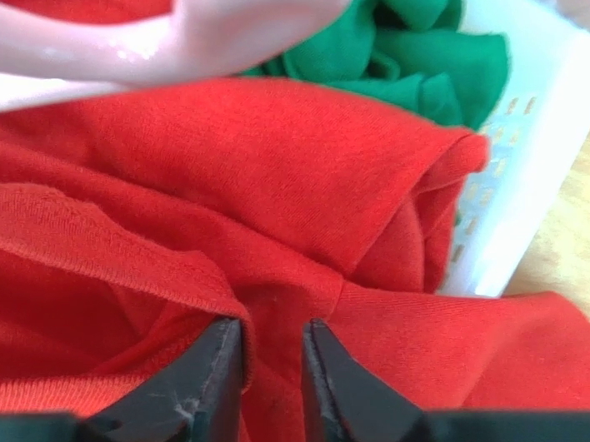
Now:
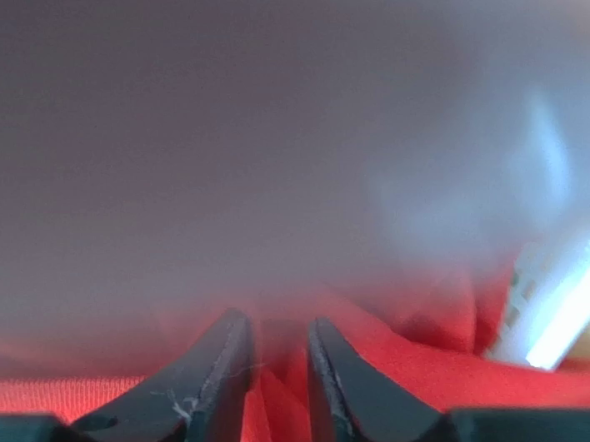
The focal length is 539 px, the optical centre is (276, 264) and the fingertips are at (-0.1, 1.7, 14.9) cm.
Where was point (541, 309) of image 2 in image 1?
[481, 237]
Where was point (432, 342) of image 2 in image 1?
[384, 286]
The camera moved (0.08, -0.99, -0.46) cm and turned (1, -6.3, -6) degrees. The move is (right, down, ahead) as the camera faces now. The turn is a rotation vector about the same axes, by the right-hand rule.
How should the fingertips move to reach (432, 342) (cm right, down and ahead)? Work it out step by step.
Same point in image 1: (384, 286)
Lens distortion: small
Without the rotation = (384, 286) rotated by (-1, 6.3, 6) degrees = (444, 311)
Disparity in y = 311 - 342 = -31 px
Pixels from centre = 311 - 264 = 47 px
Depth = (focal length × move down - pixels from centre × move ahead) / disparity = (539 × (-0.99) - 47 × (-0.46)) / (-31) = (-533.61 - (-21.62)) / (-31) = -511.99 / (-31) = 16.5 cm
Right of the camera = (x - centre x) × depth / focal length = (432 - 276) × 16.5 / 539 = 4.8 cm
Down from the camera = (y - centre y) × depth / focal length = (342 - 264) × 16.5 / 539 = 2.4 cm
Offset = (right, down, depth) - fingertips = (4.8, 2.4, 16.5) - (-0.1, 1.7, 14.9) = (4.9, 0.7, 1.6) cm
Would closing now pinch that exact spot? maybe
